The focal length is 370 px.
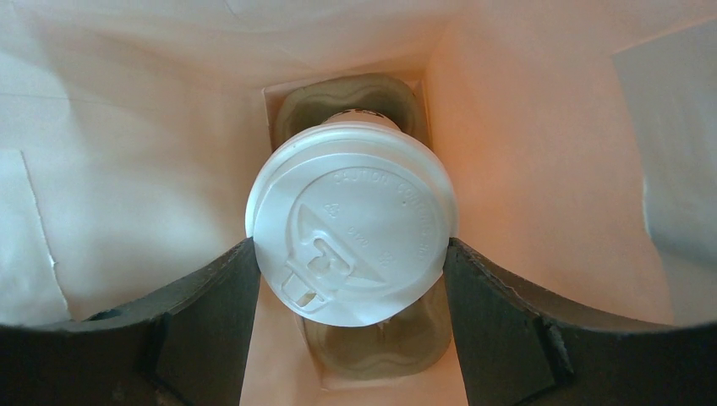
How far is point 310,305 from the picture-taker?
151 millimetres

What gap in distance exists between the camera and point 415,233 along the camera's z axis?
140mm

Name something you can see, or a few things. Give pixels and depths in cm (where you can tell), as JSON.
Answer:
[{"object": "pulp cup carrier", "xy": [372, 351]}, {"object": "lidded cup", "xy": [350, 211], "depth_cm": 13.9}]

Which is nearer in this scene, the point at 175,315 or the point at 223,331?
the point at 175,315

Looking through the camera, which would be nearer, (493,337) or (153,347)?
(153,347)

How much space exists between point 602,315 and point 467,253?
0.168 ft

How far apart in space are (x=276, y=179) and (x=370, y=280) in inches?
2.17

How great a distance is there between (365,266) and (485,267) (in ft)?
0.172

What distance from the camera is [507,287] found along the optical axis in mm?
92

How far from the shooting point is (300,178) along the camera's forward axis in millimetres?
132

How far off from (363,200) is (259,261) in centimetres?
4.8

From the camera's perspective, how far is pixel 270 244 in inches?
5.57

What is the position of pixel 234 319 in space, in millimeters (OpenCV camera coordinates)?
(-37, 35, 111)

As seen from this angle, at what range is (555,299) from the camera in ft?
0.278

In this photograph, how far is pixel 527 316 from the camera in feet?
0.248

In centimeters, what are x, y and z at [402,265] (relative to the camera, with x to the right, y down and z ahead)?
(1.8, 2.4, 14.5)

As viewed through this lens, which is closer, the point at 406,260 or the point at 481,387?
the point at 481,387

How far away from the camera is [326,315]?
6.02 inches
